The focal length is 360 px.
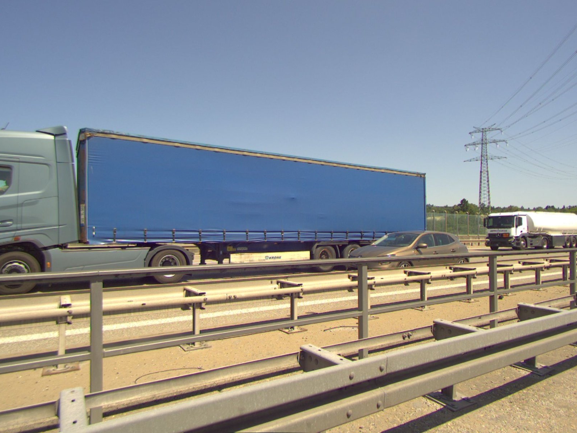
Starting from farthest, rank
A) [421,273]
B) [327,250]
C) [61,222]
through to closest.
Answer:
[327,250] > [61,222] > [421,273]

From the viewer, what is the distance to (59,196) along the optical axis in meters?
8.49

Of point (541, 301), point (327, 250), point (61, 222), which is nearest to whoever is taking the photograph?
point (541, 301)

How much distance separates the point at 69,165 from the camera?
8736 mm

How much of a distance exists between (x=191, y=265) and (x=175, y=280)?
0.61 m

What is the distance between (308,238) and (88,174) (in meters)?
7.19

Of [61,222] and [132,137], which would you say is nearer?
[61,222]

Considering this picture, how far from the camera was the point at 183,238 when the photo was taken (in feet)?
33.2

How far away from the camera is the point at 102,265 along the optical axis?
8.89 meters

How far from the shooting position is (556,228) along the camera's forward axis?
3462 centimetres

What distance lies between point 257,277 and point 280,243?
88.2 inches

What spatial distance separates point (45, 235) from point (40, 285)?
139cm

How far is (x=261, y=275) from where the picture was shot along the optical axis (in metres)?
11.1

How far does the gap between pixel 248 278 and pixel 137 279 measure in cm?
329

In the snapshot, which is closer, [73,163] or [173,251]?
[73,163]

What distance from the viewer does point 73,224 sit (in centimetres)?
860

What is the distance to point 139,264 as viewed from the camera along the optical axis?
939 cm

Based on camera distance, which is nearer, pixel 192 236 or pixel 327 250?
pixel 192 236

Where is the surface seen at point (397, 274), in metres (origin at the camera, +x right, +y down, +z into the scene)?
(1.89, 0.97, 6.28)

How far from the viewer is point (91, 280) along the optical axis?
882 centimetres

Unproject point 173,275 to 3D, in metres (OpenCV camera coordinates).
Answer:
(-3.66, 1.80, 11.06)

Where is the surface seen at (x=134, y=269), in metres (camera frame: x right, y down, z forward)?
(-4.14, 1.36, 9.29)

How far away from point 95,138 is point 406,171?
12168 mm
